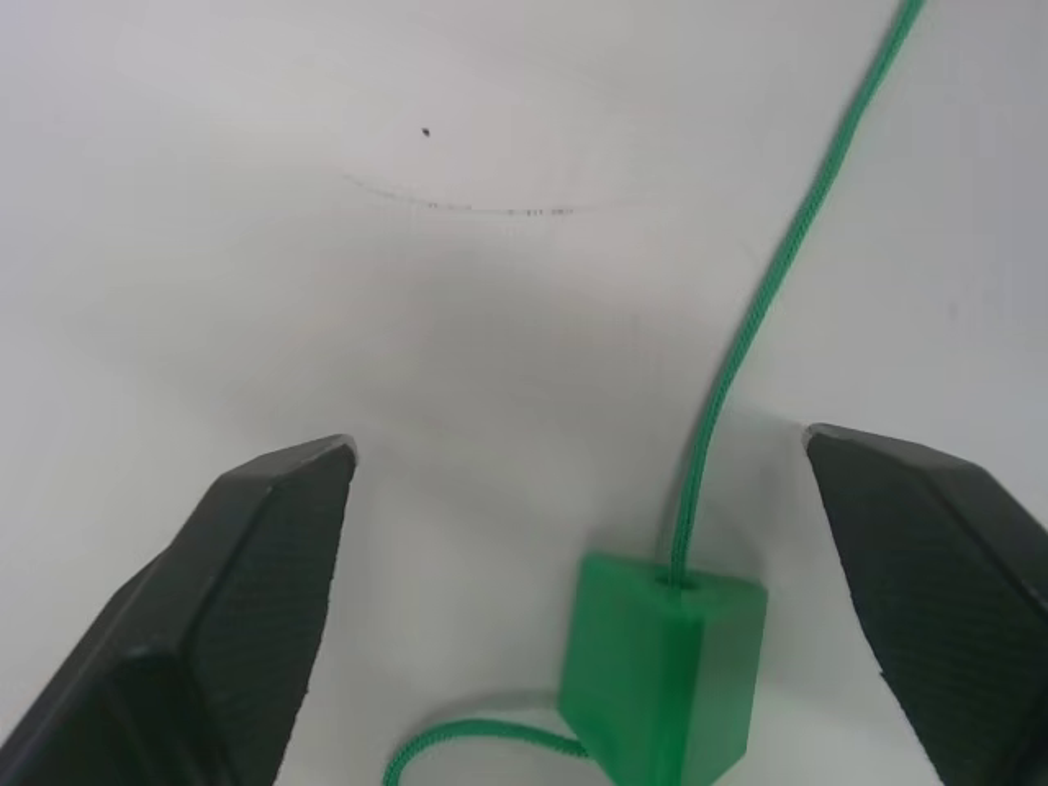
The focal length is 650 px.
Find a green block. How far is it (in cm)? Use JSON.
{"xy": [660, 667], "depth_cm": 9.0}
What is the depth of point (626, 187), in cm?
11.8
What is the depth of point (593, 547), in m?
0.117
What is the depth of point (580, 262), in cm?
12.0
